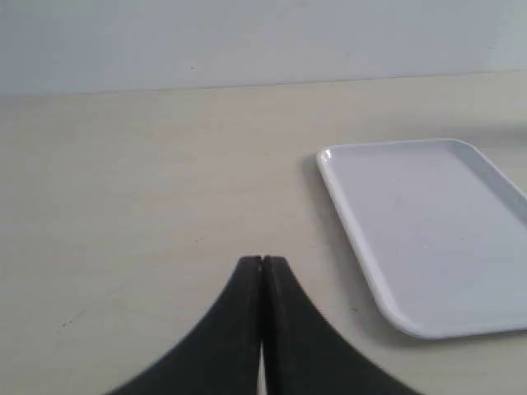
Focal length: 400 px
To grasp the tray near (428, 230), the jaws have to slide right.
The approach depth from the fingertips to the tray near (428, 230) is about 221mm.
